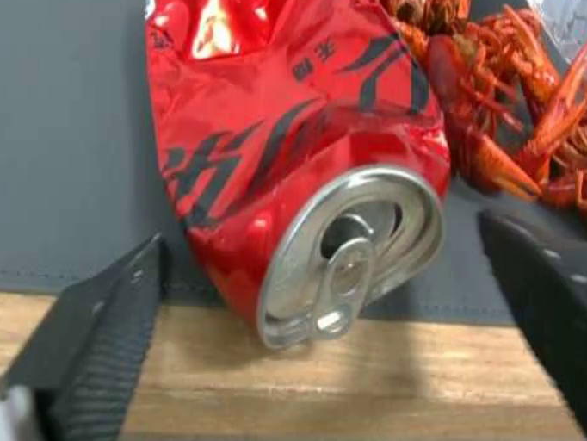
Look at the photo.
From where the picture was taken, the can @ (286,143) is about 108 mm away.
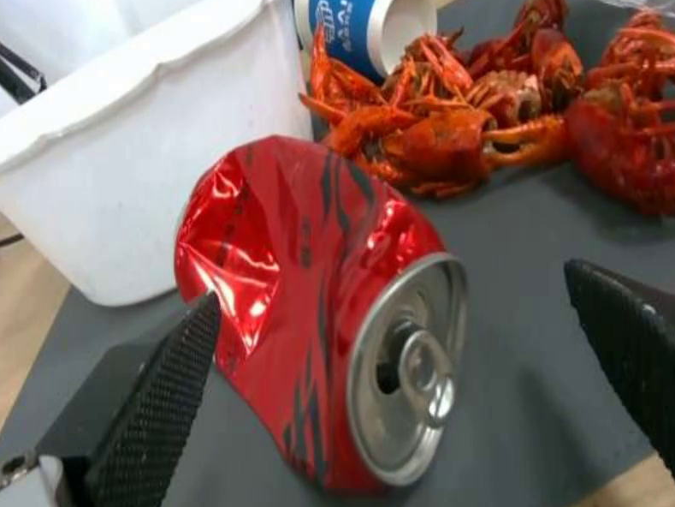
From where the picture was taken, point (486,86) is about 206 mm away.
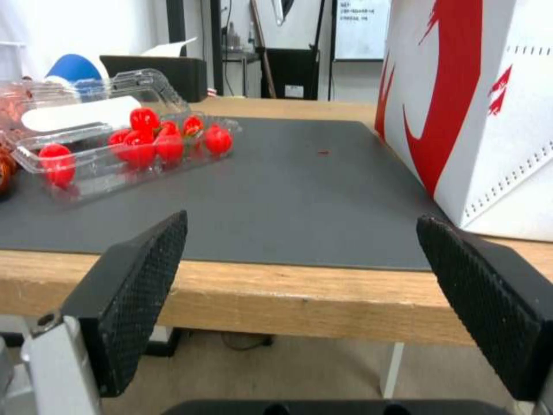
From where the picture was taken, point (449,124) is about 215 mm away.
